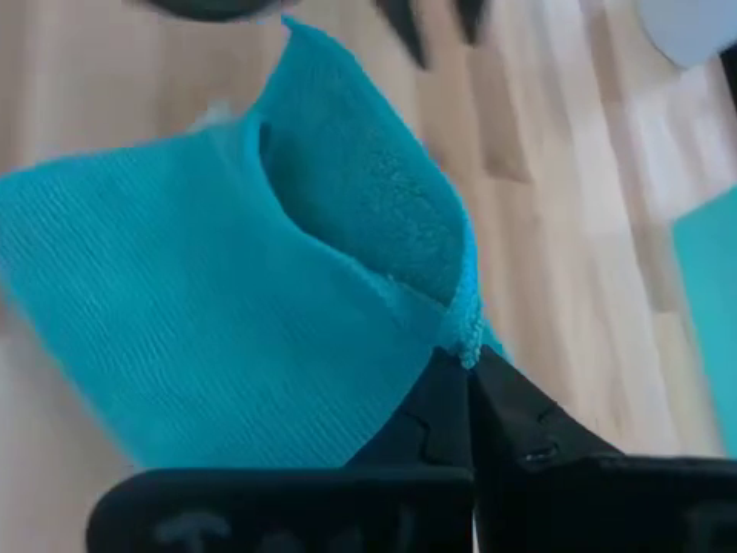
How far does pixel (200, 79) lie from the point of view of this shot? 233 millimeters
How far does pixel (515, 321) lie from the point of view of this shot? 273 millimeters
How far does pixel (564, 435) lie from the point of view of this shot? 64 millimeters
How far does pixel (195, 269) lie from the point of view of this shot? 196 millimeters
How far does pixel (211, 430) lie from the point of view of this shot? 178 millimeters
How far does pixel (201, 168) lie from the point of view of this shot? 207 millimeters
